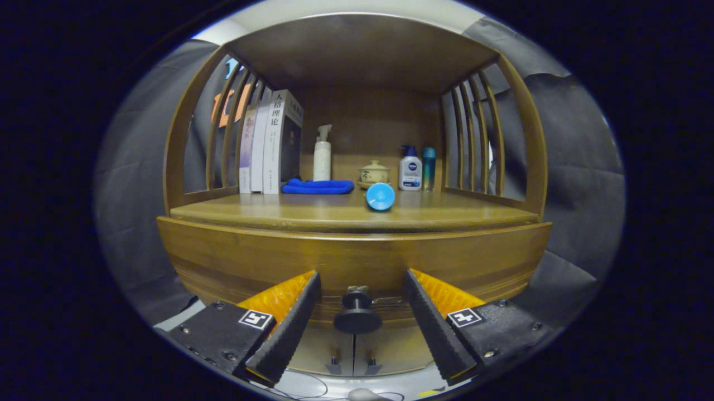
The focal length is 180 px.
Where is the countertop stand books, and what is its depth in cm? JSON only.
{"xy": [270, 145], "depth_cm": 31.4}
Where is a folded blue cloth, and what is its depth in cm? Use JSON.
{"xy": [318, 186], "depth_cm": 35.1}
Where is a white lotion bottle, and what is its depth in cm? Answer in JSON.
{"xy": [410, 169], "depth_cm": 45.6}
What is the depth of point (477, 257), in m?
0.142
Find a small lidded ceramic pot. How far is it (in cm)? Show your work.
Pixel: (374, 173)
Edges: (359, 177), (387, 169)
Span in pixels = √((387 − 359)² + (177 − 169)²) = 29 px
True span ≈ 7.2 cm
Distance from the camera = focal length × true span / span in pixels = 180 × 7.2 / 29 = 44.7 cm
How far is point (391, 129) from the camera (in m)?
0.473
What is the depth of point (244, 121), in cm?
29.8
